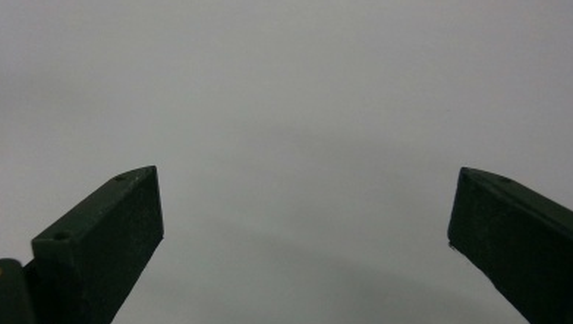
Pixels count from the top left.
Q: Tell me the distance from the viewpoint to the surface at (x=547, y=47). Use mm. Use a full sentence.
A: Relative to the camera, the surface at (x=547, y=47) sits at a depth of 231 millimetres.
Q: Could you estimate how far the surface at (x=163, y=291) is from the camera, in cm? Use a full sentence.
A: The distance from the camera to the surface at (x=163, y=291) is 12.5 centimetres.
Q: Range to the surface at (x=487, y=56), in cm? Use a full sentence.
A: The depth of the surface at (x=487, y=56) is 22.4 centimetres.
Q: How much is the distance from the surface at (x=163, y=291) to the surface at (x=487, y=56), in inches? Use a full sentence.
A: The estimated distance from the surface at (x=487, y=56) to the surface at (x=163, y=291) is 9.7 inches.
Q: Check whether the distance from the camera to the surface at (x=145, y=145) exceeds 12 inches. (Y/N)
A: N
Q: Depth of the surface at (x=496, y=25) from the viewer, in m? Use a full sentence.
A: The surface at (x=496, y=25) sits 0.250 metres from the camera.
